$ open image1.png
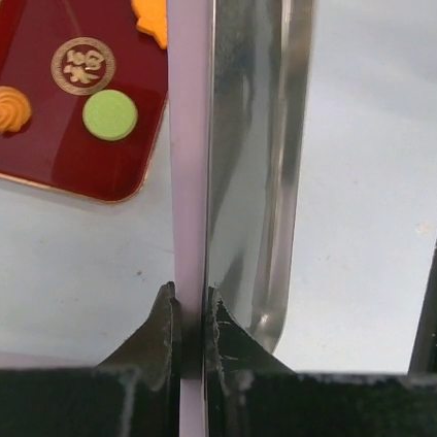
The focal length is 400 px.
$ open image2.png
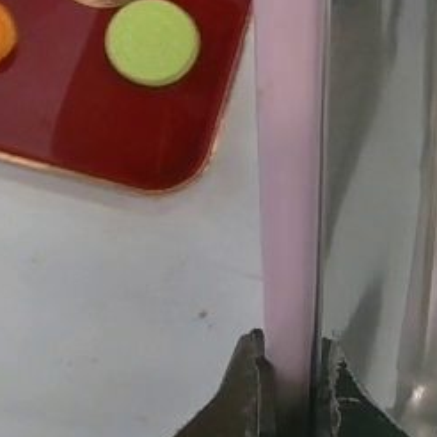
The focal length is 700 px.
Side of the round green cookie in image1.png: left.
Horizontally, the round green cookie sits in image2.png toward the left.
